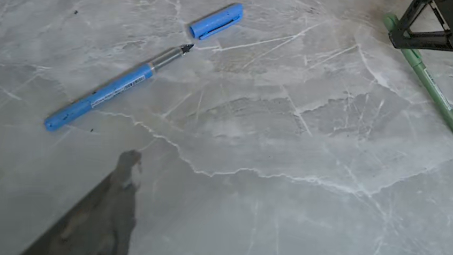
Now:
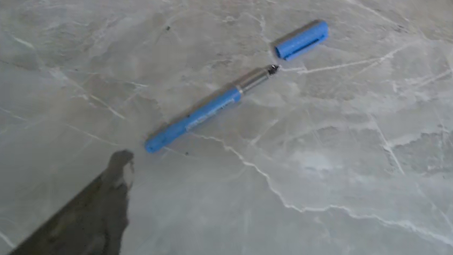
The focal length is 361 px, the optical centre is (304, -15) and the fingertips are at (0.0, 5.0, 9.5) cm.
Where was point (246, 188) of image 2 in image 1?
[154, 159]
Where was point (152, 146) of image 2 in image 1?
[52, 124]
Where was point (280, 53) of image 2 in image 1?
[195, 33]
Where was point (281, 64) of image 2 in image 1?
[196, 43]
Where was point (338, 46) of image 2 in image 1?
[252, 26]
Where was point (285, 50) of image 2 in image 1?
[200, 30]
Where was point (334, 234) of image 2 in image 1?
[244, 194]
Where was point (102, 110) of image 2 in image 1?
out of view
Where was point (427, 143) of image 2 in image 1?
[333, 108]
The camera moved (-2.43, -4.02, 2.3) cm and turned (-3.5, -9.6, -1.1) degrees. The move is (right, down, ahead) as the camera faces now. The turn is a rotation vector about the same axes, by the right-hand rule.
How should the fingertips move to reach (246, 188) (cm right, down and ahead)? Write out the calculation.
Match in image 1: (154, 159)
Lens distortion: small
Corrected for the turn = (154, 159) rotated by (3.5, 9.6, 1.1) degrees = (221, 122)
Shift in y = 122 - 188 = -66 px
Pixels from centre = 122 - (-15) = 137 px
Depth = (focal length · move down - pixels from centre · move ahead) / shift = (361 · (-4.02) - 137 · 2.3) / (-66) = (-1451.22 - 315.1) / (-66) = -1766.32 / (-66) = 26.8 cm
Right of the camera ≈ -4.3 cm
Down from the camera ≈ 14.2 cm
From the fingertips = (right, down, depth) - fingertips = (-4.3, 14.2, 26.8) - (0.0, 5.0, 9.5) = (-4.3, 9.2, 17.3) cm
Between the fingers? no
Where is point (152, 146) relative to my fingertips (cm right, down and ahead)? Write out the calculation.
Match in image 1: (52, 124)
Lens distortion: small
Corrected for the turn = (52, 124) rotated by (3.5, 9.6, 1.1) degrees = (135, 84)
Shift in y = 84 - 146 = -62 px
Pixels from centre = 84 - (-15) = 99 px
Depth = (focal length · move down - pixels from centre · move ahead) / shift = (361 · (-4.02) - 99 · 2.3) / (-62) = (-1451.22 - 227.7) / (-62) = -1678.92 / (-62) = 27.1 cm
Right of the camera ≈ -11.4 cm
Down from the camera ≈ 11.3 cm
From the fingertips = (right, down, depth) - fingertips = (-11.4, 11.3, 27.1) - (0.0, 5.0, 9.5) = (-11.4, 6.3, 17.6) cm
Between the fingers? no
